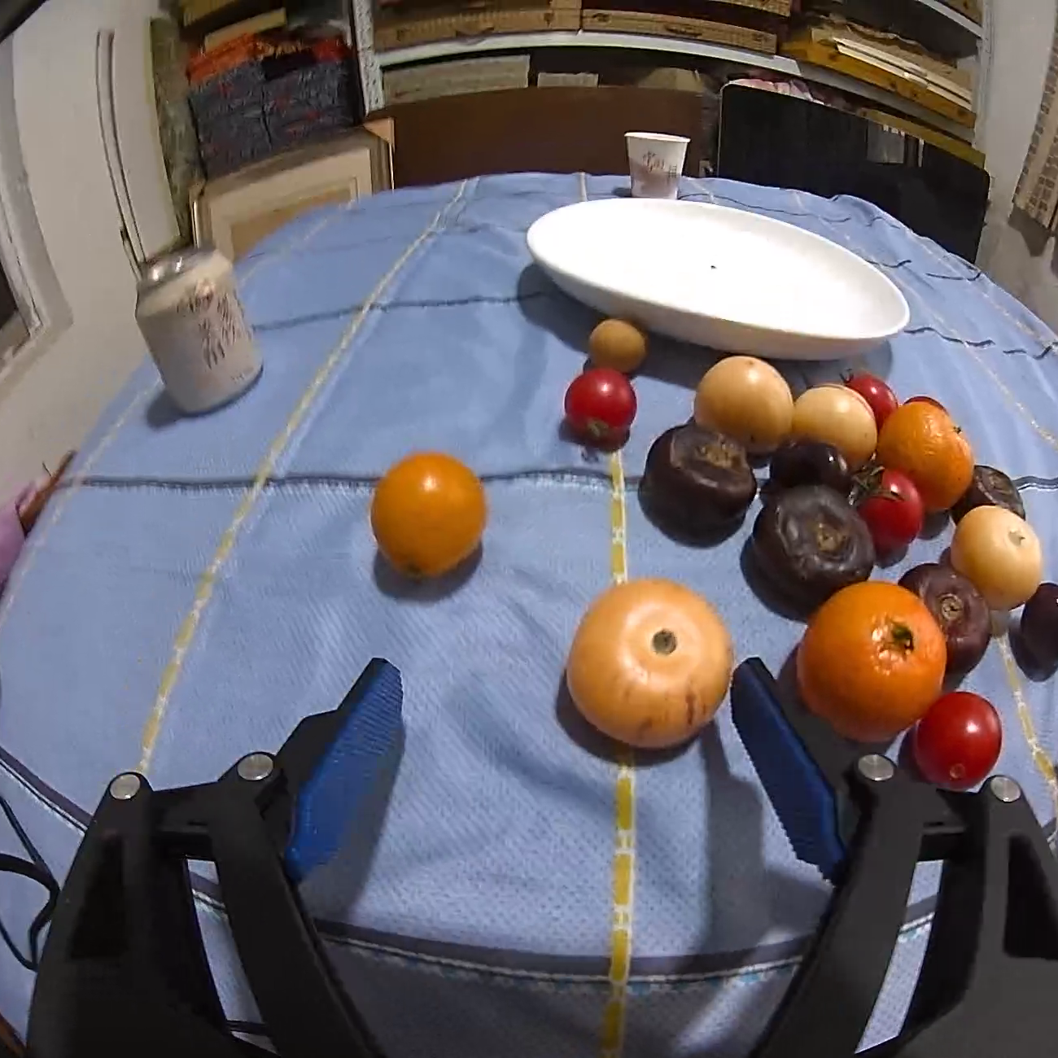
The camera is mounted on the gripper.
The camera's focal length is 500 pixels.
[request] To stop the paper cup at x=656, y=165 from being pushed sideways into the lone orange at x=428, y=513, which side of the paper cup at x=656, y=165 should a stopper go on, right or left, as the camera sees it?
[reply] left
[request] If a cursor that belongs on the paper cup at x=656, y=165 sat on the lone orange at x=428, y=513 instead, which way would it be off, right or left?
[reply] left
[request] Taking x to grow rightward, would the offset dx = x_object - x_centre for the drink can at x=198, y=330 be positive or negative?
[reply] negative
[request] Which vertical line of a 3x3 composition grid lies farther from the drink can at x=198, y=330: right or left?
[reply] right
